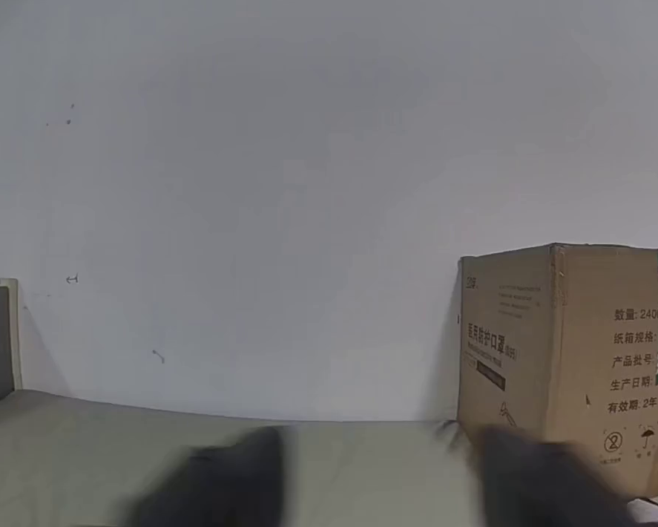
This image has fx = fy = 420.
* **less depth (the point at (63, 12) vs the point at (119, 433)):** the point at (119, 433)
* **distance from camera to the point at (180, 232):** 1.3 meters
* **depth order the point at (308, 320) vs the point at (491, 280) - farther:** the point at (308, 320)
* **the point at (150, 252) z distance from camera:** 1.3 meters
